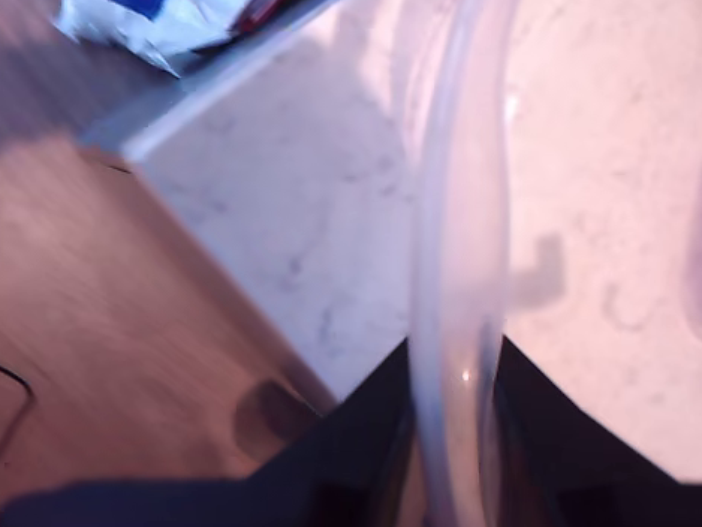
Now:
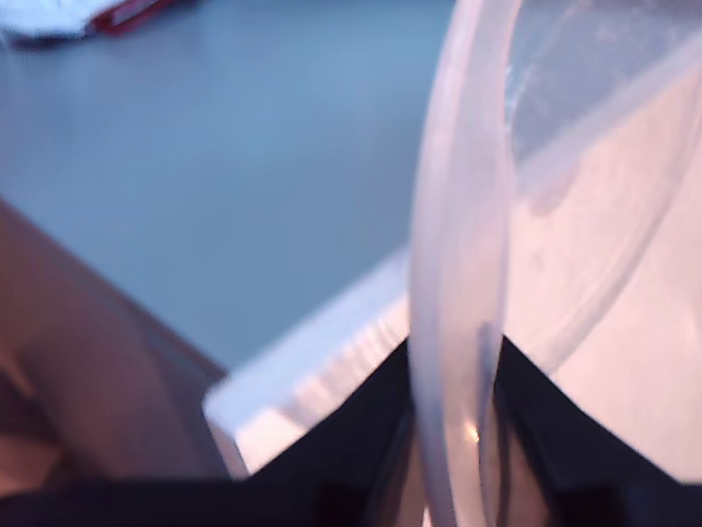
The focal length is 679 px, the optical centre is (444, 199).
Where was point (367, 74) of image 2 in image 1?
out of view
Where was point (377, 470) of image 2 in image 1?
on the gripper
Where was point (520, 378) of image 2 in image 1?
on the gripper
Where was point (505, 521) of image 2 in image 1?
on the gripper
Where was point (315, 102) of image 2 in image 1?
out of view
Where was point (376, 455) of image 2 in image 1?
on the gripper
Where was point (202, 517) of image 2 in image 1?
on the gripper
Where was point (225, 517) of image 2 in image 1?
on the gripper
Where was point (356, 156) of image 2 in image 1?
out of view
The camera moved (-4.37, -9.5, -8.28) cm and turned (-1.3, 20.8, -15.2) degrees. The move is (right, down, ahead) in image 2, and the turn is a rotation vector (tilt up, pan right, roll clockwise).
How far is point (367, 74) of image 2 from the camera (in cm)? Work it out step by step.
Same point in image 1: out of view, so can't triangulate
Depth ≈ 47.1 cm
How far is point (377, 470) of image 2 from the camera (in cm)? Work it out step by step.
Same point in image 1: it moves with the camera, so can't triangulate
Depth ≈ 8.1 cm
